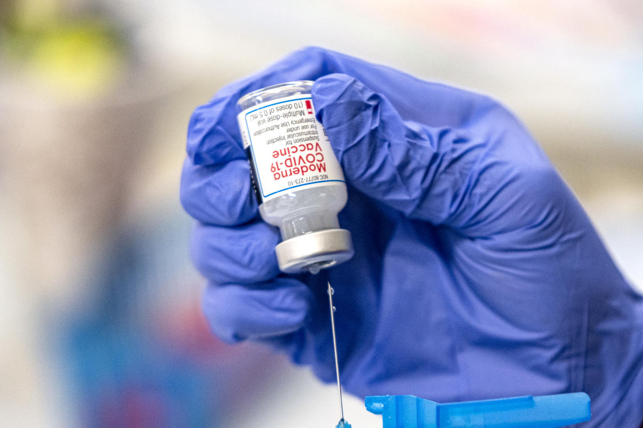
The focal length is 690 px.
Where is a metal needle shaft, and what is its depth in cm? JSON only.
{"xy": [335, 348], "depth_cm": 18.9}
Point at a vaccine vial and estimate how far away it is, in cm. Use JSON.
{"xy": [294, 177], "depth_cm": 16.6}
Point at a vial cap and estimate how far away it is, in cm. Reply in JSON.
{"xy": [314, 251], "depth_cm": 16.8}
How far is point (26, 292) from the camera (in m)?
0.212
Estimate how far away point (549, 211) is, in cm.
20.0
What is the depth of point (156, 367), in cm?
21.9
